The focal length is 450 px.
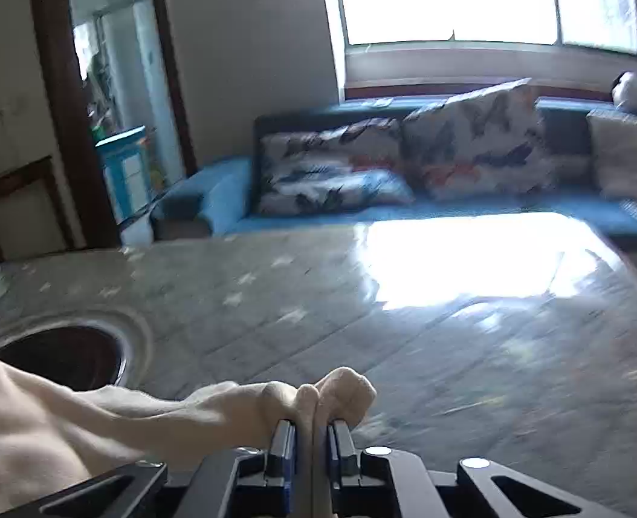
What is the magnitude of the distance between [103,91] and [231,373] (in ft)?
12.881

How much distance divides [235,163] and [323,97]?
0.548 meters

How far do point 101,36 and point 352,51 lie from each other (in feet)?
8.151

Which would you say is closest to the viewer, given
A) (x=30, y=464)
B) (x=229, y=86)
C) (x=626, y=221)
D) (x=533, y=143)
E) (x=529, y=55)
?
(x=30, y=464)

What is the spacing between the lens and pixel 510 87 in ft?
5.570

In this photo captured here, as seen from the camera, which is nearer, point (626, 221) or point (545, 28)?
point (626, 221)

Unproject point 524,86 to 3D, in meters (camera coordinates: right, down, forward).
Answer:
(0.872, -0.764, 1.690)

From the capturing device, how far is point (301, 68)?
198.5cm

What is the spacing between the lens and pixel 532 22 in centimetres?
229.0

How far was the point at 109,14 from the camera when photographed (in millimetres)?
3463

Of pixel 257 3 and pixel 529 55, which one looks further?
pixel 529 55

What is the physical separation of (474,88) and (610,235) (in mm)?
1194

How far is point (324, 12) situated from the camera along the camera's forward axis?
1.873 meters

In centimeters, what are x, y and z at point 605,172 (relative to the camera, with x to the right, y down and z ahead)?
(125.8, -42.6, 167.5)

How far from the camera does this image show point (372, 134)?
1.848 meters

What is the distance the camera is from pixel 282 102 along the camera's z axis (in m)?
2.050

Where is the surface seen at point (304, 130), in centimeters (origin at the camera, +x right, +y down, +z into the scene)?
(-5.8, -57.8, 196.7)

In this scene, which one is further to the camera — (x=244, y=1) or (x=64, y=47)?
(x=64, y=47)

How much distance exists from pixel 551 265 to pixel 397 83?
2051 millimetres

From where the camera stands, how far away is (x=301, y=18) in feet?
6.210

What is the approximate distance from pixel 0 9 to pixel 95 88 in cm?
142.9

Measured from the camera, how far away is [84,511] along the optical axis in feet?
0.215

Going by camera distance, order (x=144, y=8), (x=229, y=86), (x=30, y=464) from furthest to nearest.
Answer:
(x=144, y=8) > (x=229, y=86) > (x=30, y=464)
